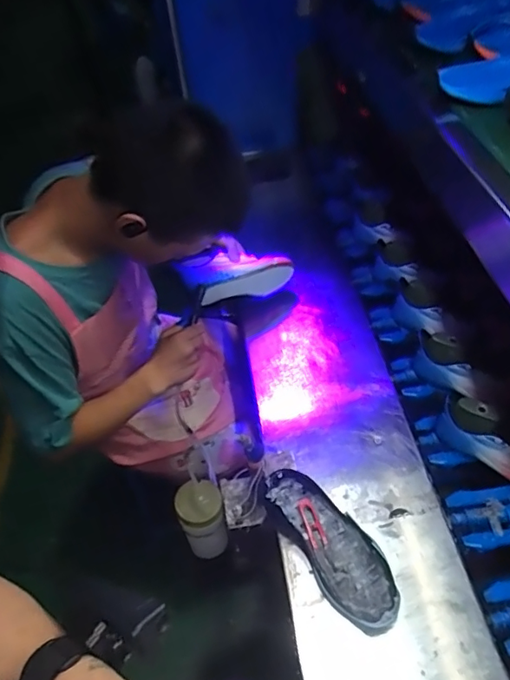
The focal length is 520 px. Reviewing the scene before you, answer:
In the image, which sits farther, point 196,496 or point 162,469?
point 162,469

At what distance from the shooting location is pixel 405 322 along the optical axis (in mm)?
1019

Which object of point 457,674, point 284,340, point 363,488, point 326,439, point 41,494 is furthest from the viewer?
point 41,494

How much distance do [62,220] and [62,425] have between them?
31.6 cm

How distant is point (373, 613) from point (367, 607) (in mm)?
11

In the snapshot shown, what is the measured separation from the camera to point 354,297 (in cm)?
105.3

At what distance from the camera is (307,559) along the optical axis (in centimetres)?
69.6

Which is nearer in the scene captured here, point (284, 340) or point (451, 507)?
point (451, 507)

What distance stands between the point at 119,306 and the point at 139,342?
0.110 metres

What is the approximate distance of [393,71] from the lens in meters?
1.233

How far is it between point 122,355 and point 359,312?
0.464m

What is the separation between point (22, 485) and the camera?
68.83 inches

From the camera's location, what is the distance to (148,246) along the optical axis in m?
0.791

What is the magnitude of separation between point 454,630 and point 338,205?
0.992 m

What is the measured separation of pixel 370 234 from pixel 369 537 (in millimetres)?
709

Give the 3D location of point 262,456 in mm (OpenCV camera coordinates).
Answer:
(12, 181, 795)

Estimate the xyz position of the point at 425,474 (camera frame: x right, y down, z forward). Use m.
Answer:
(0.263, 0.207, 0.778)

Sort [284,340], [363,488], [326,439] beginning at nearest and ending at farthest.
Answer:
1. [363,488]
2. [326,439]
3. [284,340]

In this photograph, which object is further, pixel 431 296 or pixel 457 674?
pixel 431 296

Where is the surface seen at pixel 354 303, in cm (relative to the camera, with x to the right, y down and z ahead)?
(19.7, -7.0, 103.6)

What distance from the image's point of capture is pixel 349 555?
679 millimetres

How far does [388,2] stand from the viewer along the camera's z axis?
40.52 inches

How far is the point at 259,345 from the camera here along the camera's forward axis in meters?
0.992
